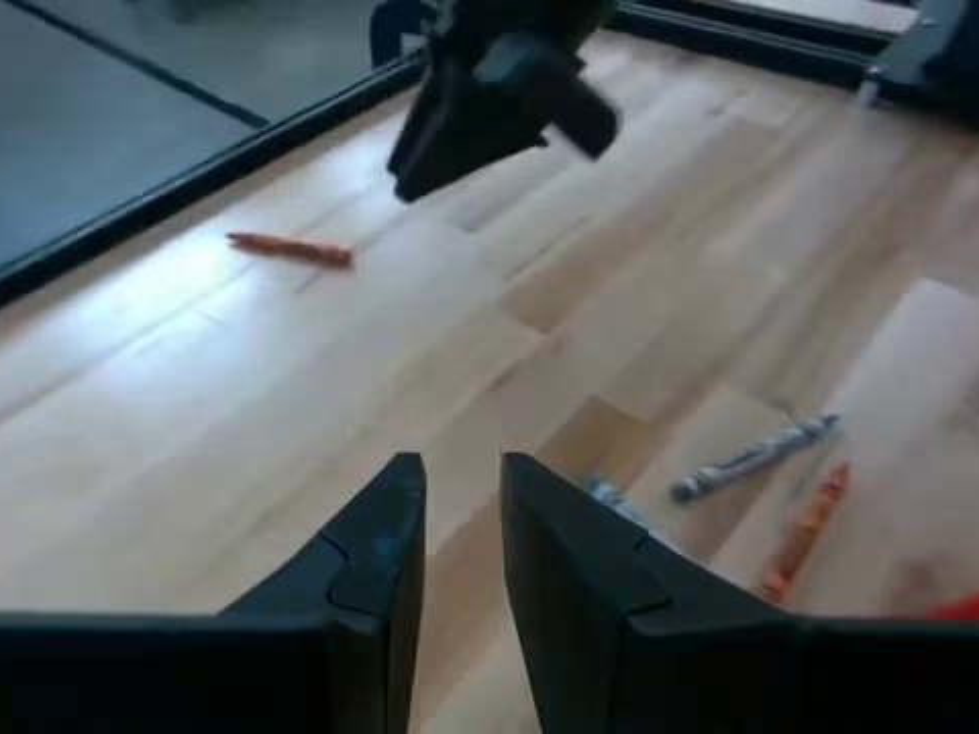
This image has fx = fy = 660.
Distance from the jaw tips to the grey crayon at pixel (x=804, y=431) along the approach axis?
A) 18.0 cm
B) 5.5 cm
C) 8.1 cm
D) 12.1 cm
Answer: A)
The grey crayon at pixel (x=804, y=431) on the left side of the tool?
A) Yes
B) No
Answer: B)
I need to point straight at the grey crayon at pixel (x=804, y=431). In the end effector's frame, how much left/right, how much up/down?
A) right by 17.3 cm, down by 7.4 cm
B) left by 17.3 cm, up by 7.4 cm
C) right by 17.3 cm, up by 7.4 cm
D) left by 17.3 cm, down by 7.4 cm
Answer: A)
